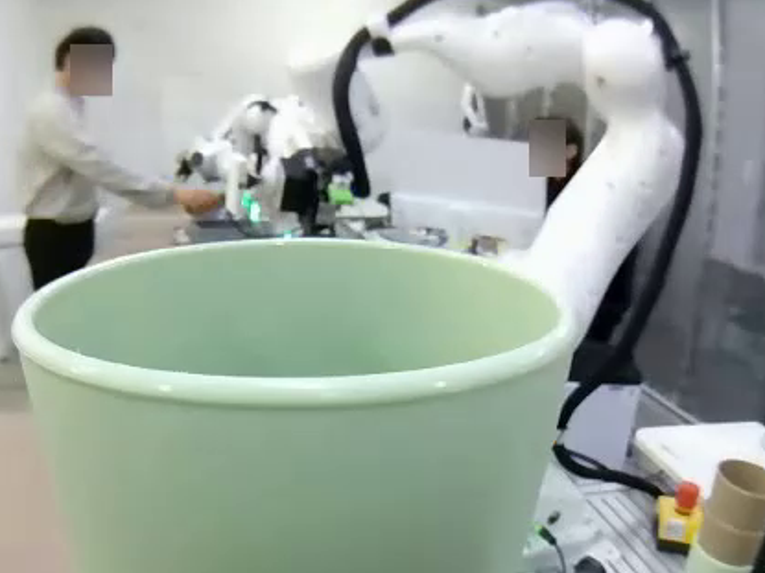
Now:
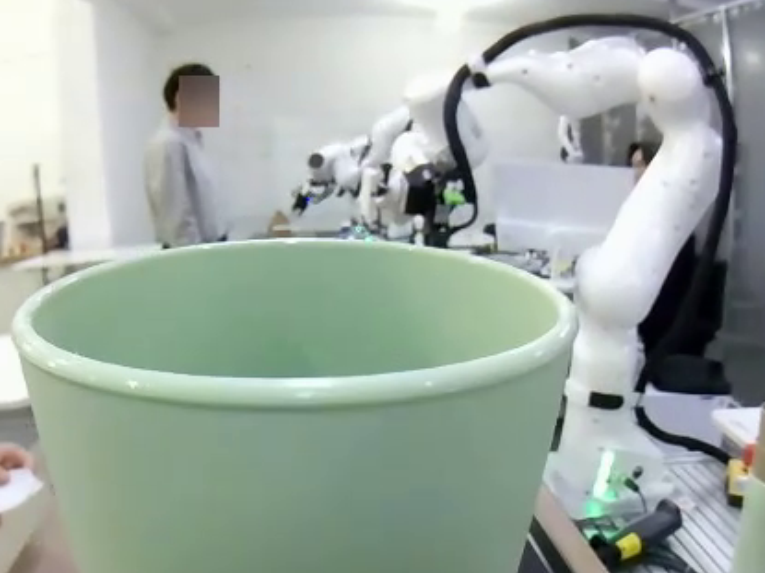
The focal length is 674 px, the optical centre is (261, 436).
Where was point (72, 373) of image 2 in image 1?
on the gripper
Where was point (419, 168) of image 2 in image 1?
[301, 153]
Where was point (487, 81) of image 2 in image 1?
[391, 48]
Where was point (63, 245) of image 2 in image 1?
out of view
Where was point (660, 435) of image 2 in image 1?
[581, 472]
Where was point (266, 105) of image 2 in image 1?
[154, 67]
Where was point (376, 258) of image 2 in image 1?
moved
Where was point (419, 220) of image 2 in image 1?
[297, 216]
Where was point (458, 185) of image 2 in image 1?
[346, 178]
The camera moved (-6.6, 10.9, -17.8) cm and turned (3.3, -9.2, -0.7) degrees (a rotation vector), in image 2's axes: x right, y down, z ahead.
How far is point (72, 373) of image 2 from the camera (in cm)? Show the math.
Match in image 1: it moves with the camera, so can't triangulate
Depth ~ 6.8 cm
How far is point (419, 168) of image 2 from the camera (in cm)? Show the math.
Match in image 1: (301, 153)
Lens distortion: too large to triangulate
Depth ~ 95.9 cm
